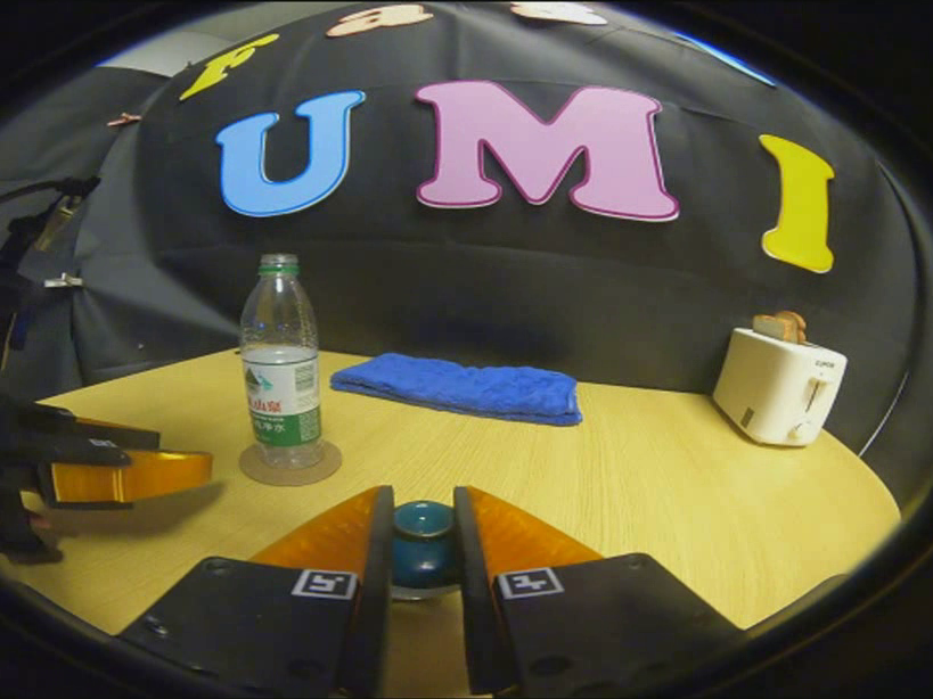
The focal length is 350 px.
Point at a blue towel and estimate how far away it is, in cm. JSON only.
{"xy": [523, 394], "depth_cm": 44.3}
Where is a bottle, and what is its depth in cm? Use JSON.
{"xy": [279, 326], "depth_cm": 22.7}
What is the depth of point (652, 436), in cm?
34.9
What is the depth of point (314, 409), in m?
0.269
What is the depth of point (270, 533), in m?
0.197
